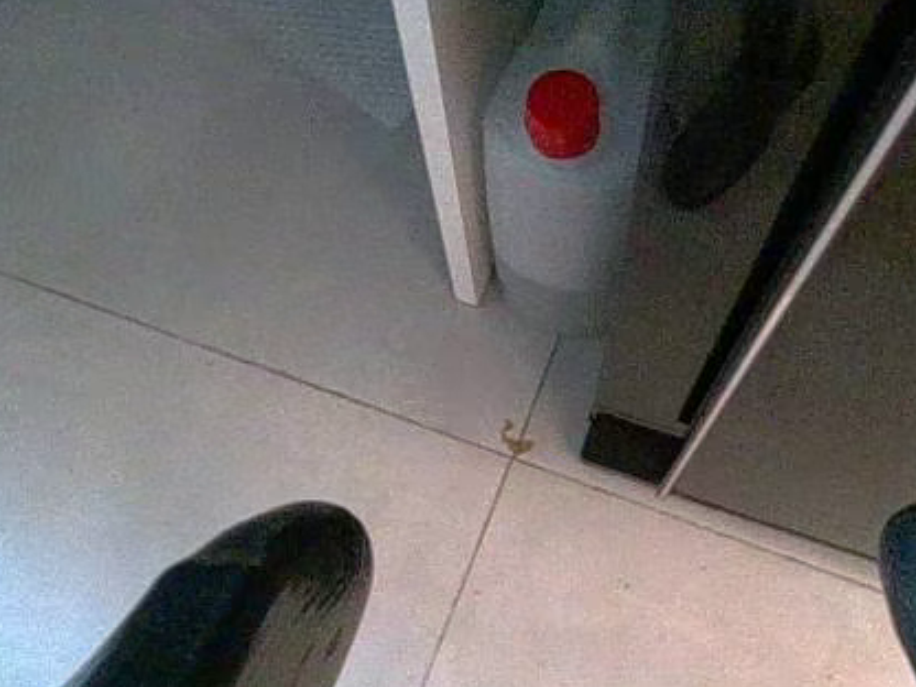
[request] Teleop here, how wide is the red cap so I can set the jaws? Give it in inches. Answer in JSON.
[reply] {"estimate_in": 1.5}
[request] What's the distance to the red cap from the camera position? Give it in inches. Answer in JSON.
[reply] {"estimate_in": 18.4}
